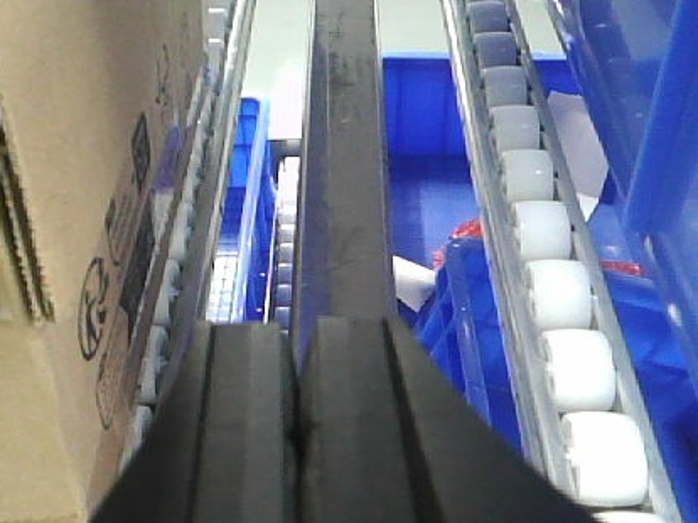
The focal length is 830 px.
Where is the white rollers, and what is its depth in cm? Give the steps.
Pixel: (542, 280)
Endpoints: (530, 297), (591, 292)
Size in pixels = sqrt((591 - 530)^2 + (297 - 292)^2) = 61 px
True size ≈ 2.3 cm
Distance from the camera = focal length * true size / size in pixels = 830 * 2.3 / 61 = 31.3 cm
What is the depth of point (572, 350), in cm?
31.7
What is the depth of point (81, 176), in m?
0.215
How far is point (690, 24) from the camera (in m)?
0.271
